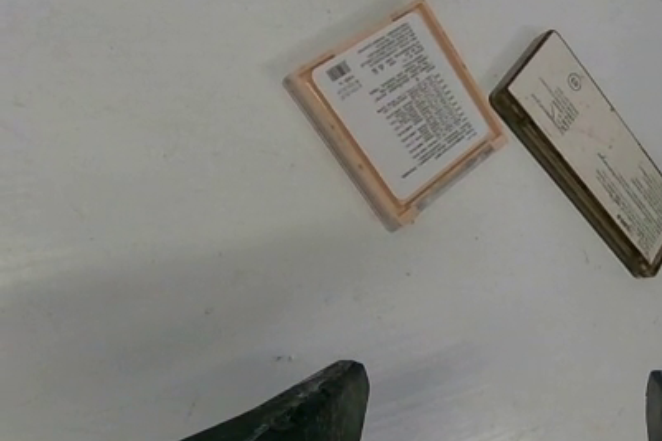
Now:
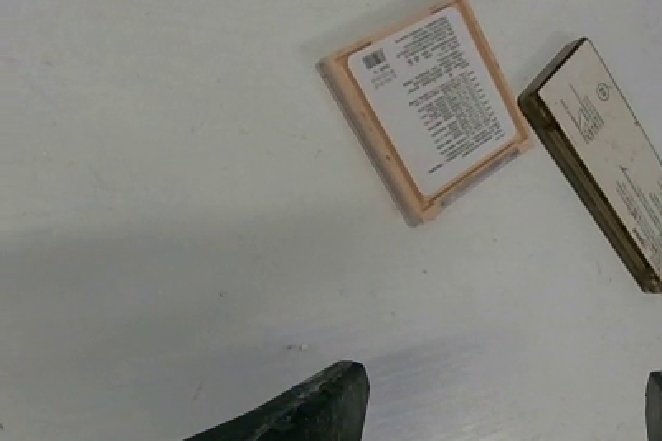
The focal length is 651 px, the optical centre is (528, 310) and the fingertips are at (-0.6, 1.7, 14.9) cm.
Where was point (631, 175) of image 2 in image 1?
[611, 162]
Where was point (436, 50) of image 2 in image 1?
[400, 56]
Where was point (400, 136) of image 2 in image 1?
[371, 144]
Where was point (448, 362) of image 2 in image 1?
[439, 361]
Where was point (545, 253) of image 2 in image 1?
[529, 246]
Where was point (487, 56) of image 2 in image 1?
[453, 58]
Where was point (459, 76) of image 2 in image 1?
[426, 80]
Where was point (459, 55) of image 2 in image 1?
[424, 59]
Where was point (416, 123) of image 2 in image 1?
[386, 129]
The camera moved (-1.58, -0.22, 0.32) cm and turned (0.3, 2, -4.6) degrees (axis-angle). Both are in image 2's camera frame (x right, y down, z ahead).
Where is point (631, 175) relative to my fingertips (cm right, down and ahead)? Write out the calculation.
In image 1: (611, 162)
Lens distortion: small
Without the rotation = (611, 162) rotated by (-0.3, -2, 4.6) degrees = (599, 172)
Shift in x = 599 - 631 = -32 px
Pixels from centre = 599 - 528 = 71 px
Depth = (focal length · move right - pixels from centre · move ahead) / shift = (651 · (-1.58) - 71 · 0.32) / (-32) = (-1028.58 - 22.72) / (-32) = -1051.3 / (-32) = 32.9 cm
Right of the camera = (x - centre x) · depth / focal length = (631 - 528) · 32.9 / 651 = 5.2 cm
Down from the camera = (y - centre y) · depth / focal length = (175 - 310) · 32.9 / 651 = -6.8 cm
Offset = (right, down, depth) - fingertips = (5.2, -6.8, 32.9) - (-0.6, 1.7, 14.9) = (5.8, -8.5, 18.0) cm
Between the fingers? no
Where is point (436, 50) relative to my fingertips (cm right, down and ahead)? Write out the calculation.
In image 1: (400, 56)
Lens distortion: small
Without the rotation = (400, 56) rotated by (-0.3, -2, 4.6) degrees = (397, 48)
Shift in x = 397 - 436 = -39 px
Pixels from centre = 397 - 528 = -131 px
Depth = (focal length · move right - pixels from centre · move ahead) / shift = (651 · (-1.58) - (-131) · 0.32) / (-39) = (-1028.58 - (-41.92)) / (-39) = -986.66 / (-39) = 25.3 cm
Right of the camera = (x - centre x) · depth / focal length = (436 - 528) · 25.3 / 651 = -3.6 cm
Down from the camera = (y - centre y) · depth / focal length = (50 - 310) · 25.3 / 651 = -10.1 cm
Offset = (right, down, depth) - fingertips = (-3.6, -10.1, 25.3) - (-0.6, 1.7, 14.9) = (-3.0, -11.8, 10.4) cm
Between the fingers? no
